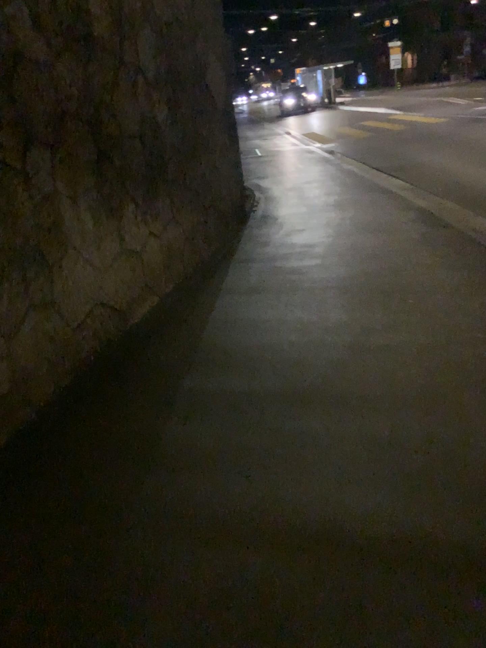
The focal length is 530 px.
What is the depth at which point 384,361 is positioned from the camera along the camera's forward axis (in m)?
2.99

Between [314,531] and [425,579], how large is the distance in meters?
0.39

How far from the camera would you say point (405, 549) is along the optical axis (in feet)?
5.84

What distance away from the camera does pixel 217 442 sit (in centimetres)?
244

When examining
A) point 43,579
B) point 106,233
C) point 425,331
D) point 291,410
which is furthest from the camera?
point 106,233

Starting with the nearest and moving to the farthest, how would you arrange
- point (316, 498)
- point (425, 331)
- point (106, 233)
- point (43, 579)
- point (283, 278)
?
point (43, 579), point (316, 498), point (425, 331), point (106, 233), point (283, 278)

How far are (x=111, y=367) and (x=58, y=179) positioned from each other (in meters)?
1.14

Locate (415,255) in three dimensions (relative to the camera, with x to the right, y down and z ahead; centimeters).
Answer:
(150, -53, 461)

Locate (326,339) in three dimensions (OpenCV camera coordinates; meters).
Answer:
(0.53, 0.14, 3.32)

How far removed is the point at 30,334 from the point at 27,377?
0.22m

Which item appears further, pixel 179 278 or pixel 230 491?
pixel 179 278

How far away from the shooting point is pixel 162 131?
437cm

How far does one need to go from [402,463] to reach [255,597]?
85 cm

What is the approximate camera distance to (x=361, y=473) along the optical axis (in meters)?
2.15

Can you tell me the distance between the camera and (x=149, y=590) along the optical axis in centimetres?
174

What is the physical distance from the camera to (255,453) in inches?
92.2

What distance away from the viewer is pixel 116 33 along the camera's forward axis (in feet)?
12.1

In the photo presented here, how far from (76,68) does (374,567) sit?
10.1 ft

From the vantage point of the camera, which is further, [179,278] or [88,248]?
[179,278]

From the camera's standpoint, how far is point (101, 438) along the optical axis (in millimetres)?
2562

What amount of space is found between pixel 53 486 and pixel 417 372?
1.89 m

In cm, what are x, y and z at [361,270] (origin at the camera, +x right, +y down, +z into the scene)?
(99, -38, 439)

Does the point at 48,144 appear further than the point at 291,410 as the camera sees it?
Yes
